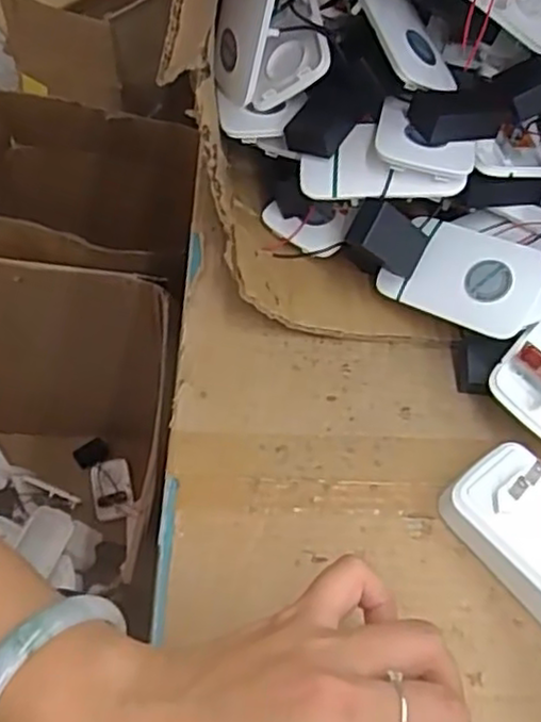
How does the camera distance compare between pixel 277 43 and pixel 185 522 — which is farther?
pixel 277 43

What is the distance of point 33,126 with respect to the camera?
1230 millimetres

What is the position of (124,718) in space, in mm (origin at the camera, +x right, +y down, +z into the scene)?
(-47, 115, 254)

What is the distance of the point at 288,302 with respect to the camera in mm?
435

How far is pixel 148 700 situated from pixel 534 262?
0.29m

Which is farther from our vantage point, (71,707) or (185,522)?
(185,522)

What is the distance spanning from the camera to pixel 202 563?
0.36 m

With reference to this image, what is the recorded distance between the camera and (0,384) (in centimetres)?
112.4

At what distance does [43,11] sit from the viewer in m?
1.33

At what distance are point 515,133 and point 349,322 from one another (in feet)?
0.50

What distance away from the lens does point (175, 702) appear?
253mm

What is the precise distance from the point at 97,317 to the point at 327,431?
66.0cm

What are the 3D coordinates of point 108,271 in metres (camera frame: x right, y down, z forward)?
(-0.210, -0.118, 0.947)

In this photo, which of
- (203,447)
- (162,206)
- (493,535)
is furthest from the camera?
(162,206)

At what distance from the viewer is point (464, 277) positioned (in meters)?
0.41

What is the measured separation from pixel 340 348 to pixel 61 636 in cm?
22.4

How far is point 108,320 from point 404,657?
0.80 m

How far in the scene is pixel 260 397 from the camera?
0.41 m

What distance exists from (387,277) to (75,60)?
1.18 meters

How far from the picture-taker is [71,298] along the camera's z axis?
975 millimetres

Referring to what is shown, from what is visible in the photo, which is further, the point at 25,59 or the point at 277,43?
the point at 25,59

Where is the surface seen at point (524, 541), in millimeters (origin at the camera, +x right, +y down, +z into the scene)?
(121, 85, 349)

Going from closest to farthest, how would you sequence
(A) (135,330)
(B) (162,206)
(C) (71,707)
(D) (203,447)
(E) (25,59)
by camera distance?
(C) (71,707) < (D) (203,447) < (A) (135,330) < (B) (162,206) < (E) (25,59)
